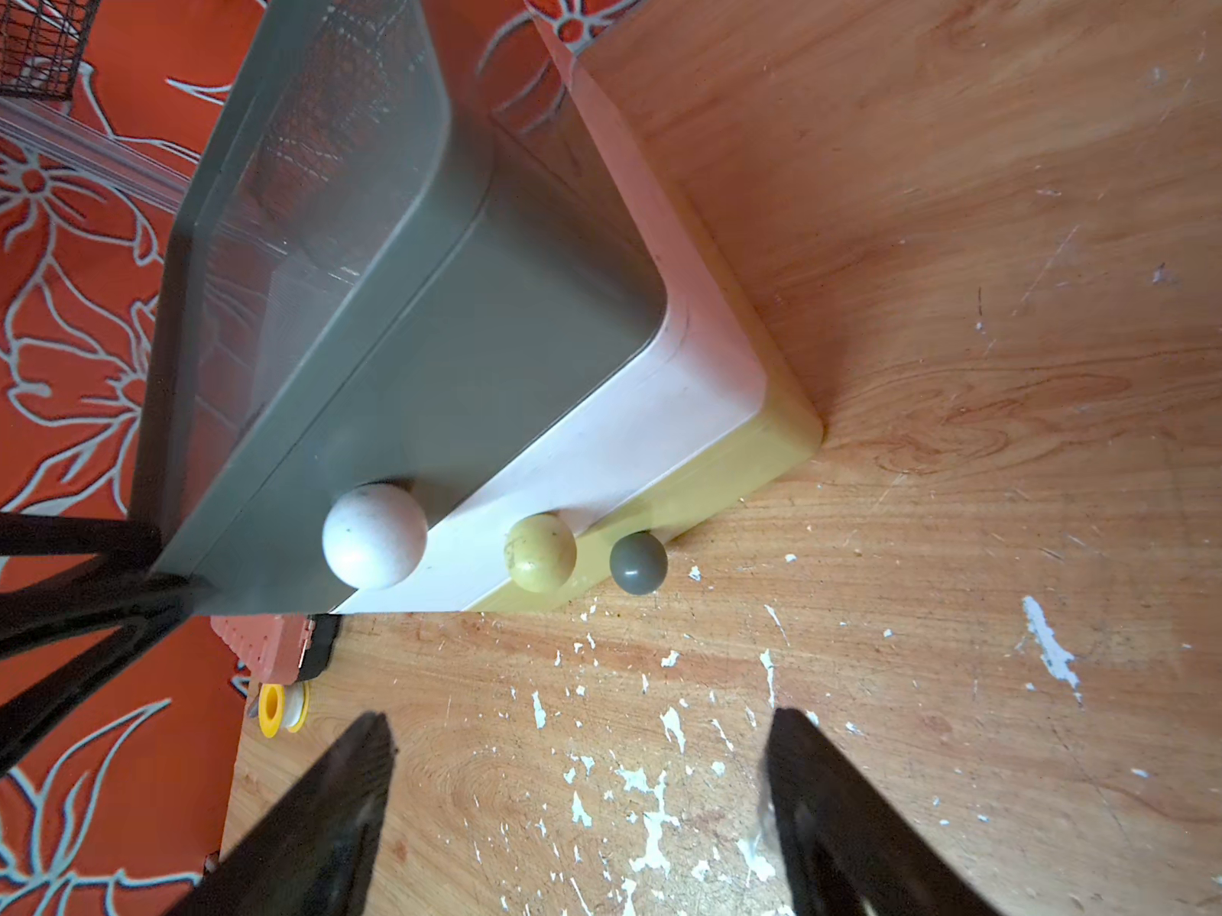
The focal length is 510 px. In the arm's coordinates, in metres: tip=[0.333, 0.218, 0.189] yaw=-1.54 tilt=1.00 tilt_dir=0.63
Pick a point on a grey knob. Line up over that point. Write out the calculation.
Grey knob: at (640, 555)
Going straight down, the gripper lands at: (855, 678)
Gap right in the image ≈ -0.078 m
Gap up in the image ≈ 0.049 m
Image right, in the arm's axes = (cos(yaw), sin(yaw)) = (cos(-1.54), sin(-1.54)) = (0.031, -1.000)
Image up, in the arm's axes = (-sin(yaw), cos(yaw)) = (1.000, 0.031)
Move = gap right * image right + gap up * image up = -0.078 * (0.031, -1.000) + 0.049 * (1.000, 0.031) = (0.047, 0.080) m
Target = tip + move = (0.333, 0.218) + (0.047, 0.080) = (0.380, 0.298) m
Length of the move = sqrt(0.047^2 + 0.080^2) = 0.093 m
Already lined up (within 0.02 m)? 0.093 >= 0.02, so no
